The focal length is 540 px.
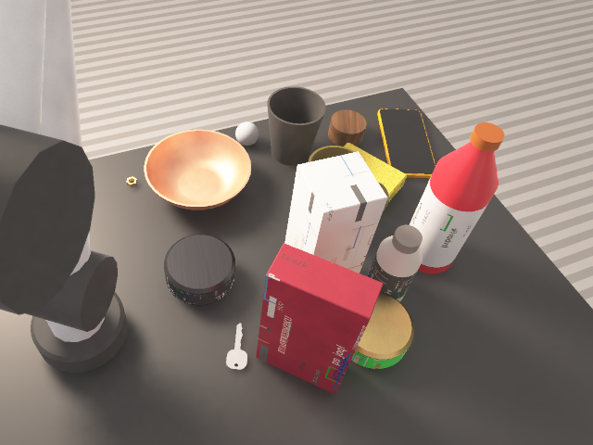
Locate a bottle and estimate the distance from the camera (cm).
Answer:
(457, 197), 59.3 cm

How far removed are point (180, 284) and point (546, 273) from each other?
47.1cm

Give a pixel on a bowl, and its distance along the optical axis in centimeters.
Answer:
(197, 169), 76.6 centimeters

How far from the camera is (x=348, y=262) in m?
0.601

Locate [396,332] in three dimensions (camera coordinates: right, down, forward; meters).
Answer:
(0.110, 0.122, 0.607)

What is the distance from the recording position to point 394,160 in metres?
0.813

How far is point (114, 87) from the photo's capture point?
198.2 centimetres

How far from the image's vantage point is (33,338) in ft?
1.816

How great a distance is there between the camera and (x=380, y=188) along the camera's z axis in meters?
0.531

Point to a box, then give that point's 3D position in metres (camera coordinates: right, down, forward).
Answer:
(313, 316), at (0.015, 0.085, 0.489)

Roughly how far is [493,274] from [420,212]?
14.6 cm

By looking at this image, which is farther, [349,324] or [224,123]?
[224,123]

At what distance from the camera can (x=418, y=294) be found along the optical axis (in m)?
0.683

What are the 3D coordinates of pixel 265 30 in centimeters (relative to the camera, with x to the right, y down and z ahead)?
(-13.3, -82.4, 230.9)

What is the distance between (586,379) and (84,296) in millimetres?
557

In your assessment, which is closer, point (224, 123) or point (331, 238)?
point (331, 238)

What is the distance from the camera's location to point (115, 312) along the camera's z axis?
580 millimetres

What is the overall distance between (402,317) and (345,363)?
0.390ft

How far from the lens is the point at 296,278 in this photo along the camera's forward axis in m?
0.470

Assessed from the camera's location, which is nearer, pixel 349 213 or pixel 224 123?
pixel 349 213
